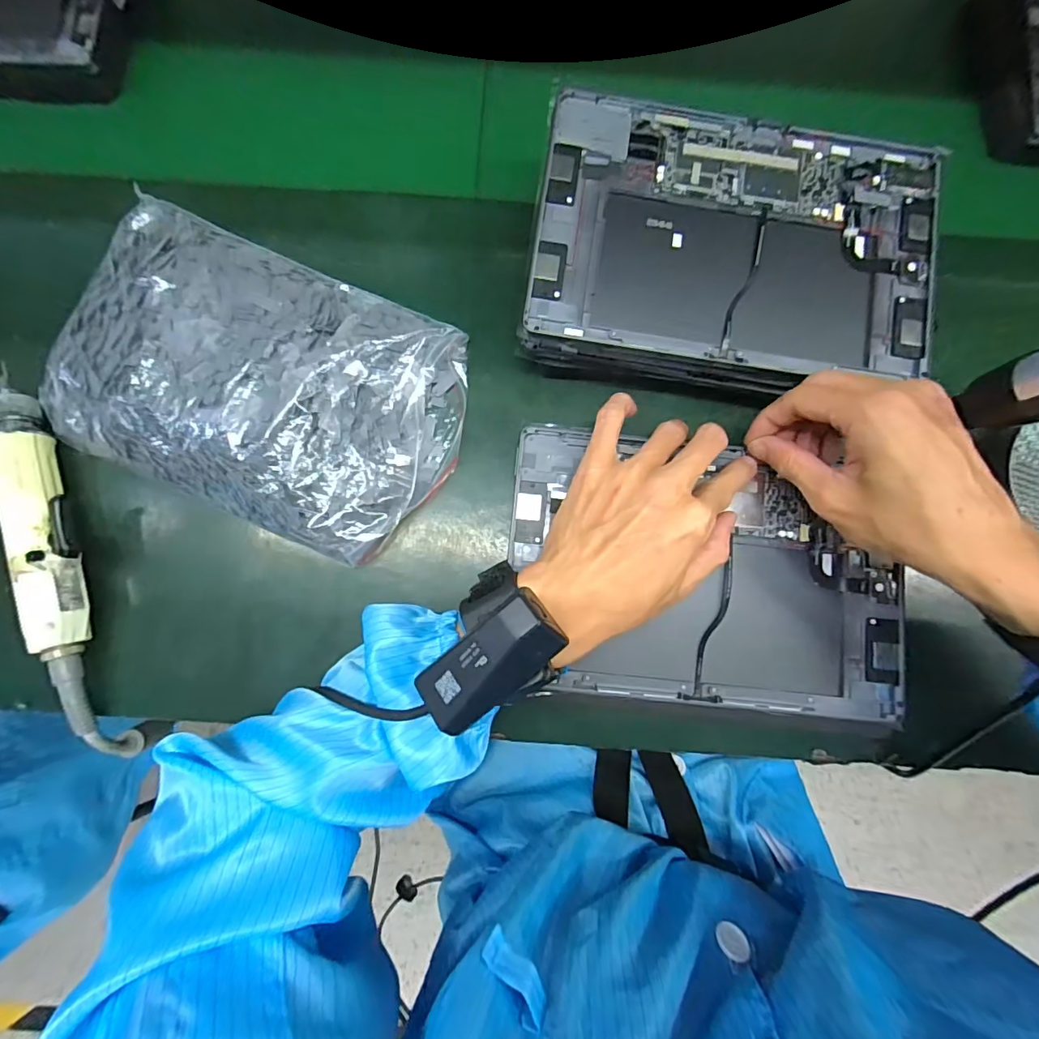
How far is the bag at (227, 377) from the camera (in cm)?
33.3
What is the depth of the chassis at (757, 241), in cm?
30.8
